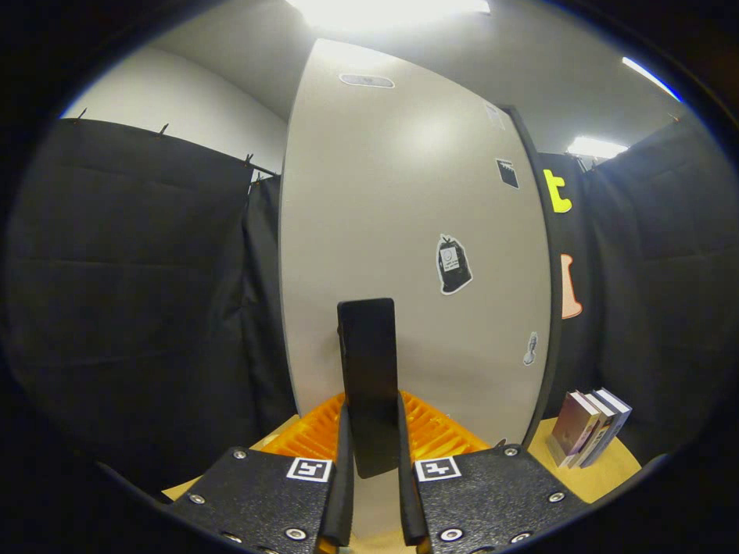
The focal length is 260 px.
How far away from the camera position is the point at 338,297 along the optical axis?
15.6 cm

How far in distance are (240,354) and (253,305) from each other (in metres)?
0.284

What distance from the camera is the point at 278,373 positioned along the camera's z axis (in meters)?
1.083

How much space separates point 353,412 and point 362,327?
0.058 metres

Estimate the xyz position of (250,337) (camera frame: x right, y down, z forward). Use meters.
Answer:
(-0.578, 0.332, 1.115)

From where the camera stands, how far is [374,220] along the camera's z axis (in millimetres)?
171

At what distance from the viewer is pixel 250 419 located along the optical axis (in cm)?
98.9

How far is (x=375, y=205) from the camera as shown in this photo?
6.76 inches

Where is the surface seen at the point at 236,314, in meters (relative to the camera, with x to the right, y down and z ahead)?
(-0.638, 0.200, 1.100)

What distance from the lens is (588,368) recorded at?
0.678 m

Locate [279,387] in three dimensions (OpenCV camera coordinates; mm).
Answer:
(-438, 605, 1070)

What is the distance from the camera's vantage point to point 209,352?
0.922m

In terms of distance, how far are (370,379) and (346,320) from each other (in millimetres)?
41

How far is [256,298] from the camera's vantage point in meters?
1.132

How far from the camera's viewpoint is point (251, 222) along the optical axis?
1147mm
